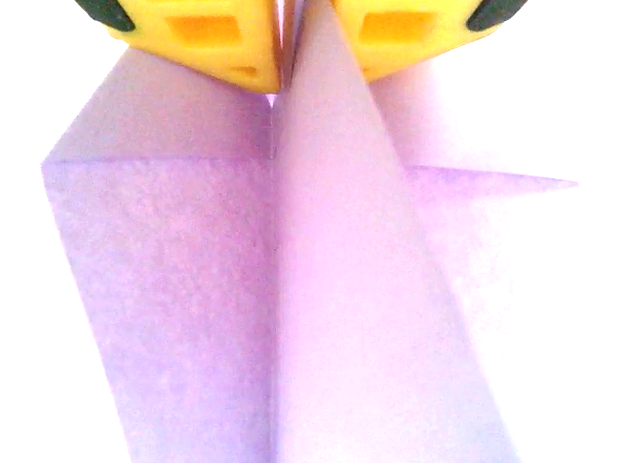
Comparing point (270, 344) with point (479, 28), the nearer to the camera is point (479, 28).
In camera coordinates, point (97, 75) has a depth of 0.109 m.
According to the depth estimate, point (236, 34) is 0.068 m from the camera.
